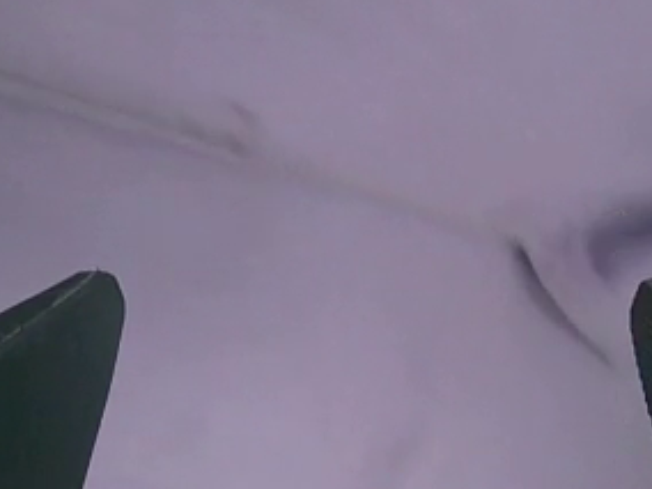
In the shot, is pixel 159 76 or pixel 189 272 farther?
pixel 189 272

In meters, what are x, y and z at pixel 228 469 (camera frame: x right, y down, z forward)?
(-0.032, 0.075, 0.308)

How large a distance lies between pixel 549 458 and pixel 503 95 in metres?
0.148

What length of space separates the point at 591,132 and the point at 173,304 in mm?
159

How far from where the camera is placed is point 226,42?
0.872 ft

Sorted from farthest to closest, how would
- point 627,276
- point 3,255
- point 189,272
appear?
point 627,276 → point 189,272 → point 3,255

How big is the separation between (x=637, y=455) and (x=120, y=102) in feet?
0.840

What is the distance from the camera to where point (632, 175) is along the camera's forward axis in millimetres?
333

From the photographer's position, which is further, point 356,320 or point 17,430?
point 356,320

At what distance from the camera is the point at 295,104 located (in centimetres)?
27.9

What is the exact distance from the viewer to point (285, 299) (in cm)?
29.7

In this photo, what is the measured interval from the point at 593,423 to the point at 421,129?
14.8 centimetres

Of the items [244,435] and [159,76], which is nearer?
[159,76]

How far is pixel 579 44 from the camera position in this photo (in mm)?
308

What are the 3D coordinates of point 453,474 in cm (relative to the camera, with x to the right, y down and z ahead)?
(4.8, 8.6, 34.3)

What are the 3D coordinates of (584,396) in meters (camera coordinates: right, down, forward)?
(0.102, 0.060, 0.355)

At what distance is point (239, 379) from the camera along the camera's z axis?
30.0 cm

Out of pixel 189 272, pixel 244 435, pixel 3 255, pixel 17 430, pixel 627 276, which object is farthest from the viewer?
pixel 627 276

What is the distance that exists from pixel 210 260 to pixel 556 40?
140mm

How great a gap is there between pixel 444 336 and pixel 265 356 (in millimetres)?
66

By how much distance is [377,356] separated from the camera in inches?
12.44

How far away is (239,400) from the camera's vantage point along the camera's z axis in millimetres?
302

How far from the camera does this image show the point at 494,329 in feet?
1.084
